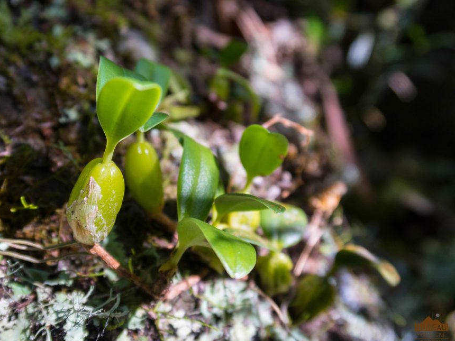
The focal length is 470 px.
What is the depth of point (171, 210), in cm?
11.0
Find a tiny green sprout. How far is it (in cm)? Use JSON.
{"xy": [103, 172], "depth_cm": 8.1}
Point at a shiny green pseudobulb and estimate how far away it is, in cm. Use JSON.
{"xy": [95, 201], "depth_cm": 8.0}
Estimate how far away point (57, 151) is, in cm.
10.5
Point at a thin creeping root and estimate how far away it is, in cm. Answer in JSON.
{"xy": [13, 245], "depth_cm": 9.3}
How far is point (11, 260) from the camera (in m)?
0.092
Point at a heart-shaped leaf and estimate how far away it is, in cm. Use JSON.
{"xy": [219, 243], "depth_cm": 7.5}
